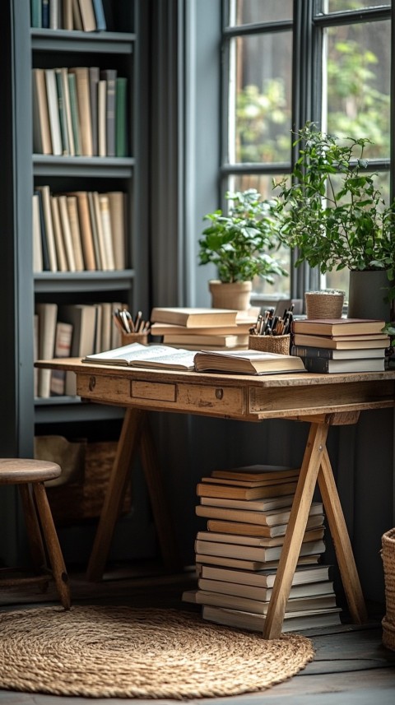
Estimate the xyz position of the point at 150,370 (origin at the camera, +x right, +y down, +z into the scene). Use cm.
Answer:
(-15, 6, 361)

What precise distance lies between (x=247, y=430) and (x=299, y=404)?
3.24 ft

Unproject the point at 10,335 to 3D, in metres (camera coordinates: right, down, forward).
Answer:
(-0.69, -0.06, 4.14)

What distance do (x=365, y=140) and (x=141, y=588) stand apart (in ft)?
5.81

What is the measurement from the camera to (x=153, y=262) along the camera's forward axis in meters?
4.45

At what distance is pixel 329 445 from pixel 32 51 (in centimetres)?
188

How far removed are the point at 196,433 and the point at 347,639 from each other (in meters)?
1.23

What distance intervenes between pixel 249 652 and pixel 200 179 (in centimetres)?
201

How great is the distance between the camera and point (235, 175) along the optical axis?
4.54m

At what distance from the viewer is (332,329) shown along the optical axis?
3.38 meters

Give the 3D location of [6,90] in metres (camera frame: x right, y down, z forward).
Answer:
(-0.70, -0.96, 4.09)

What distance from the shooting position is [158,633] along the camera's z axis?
3445 millimetres

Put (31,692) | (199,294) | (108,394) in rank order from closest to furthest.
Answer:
(31,692)
(108,394)
(199,294)

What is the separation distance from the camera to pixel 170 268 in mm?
4391

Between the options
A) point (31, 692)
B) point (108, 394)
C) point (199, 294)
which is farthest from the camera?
point (199, 294)

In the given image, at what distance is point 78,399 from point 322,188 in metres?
1.32

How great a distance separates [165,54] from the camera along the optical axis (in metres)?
4.33

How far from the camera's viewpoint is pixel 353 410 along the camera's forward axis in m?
3.52

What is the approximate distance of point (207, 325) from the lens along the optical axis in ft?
12.9

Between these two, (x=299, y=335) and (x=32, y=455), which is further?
(x=32, y=455)

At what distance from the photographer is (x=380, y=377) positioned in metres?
3.46

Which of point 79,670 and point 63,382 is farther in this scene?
point 63,382

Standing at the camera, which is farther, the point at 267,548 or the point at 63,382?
the point at 63,382
